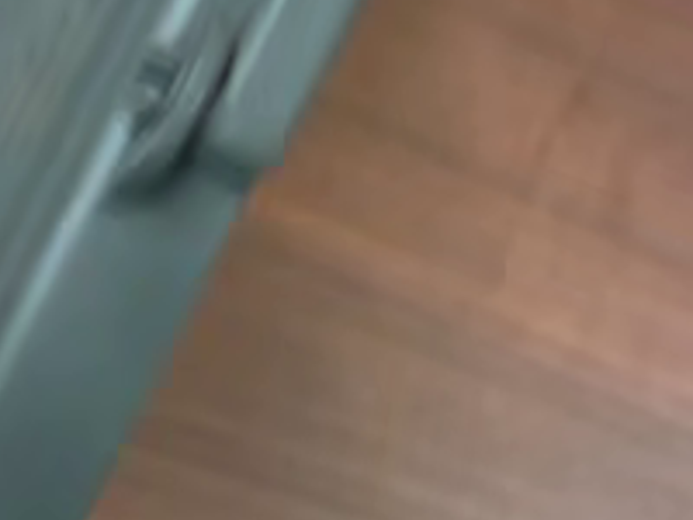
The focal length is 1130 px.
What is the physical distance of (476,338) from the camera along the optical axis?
446 mm

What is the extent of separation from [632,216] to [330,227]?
0.403ft

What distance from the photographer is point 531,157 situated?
454 millimetres

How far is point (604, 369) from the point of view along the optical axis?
46.8cm

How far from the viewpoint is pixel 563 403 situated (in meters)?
0.461

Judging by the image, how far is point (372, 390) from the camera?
0.430 m

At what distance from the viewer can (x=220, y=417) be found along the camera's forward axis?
0.405 m

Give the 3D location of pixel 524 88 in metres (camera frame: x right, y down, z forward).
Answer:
(0.063, -0.063, 0.453)

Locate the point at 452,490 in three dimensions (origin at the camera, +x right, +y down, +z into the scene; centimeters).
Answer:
(3.8, 8.8, 44.3)

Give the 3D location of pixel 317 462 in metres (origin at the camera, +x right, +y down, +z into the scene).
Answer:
(-0.012, 0.075, 0.421)

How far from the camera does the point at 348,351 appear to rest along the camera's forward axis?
42.5 centimetres

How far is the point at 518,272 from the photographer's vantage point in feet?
1.484

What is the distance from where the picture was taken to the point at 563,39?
459 millimetres

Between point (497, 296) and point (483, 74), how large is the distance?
82 millimetres
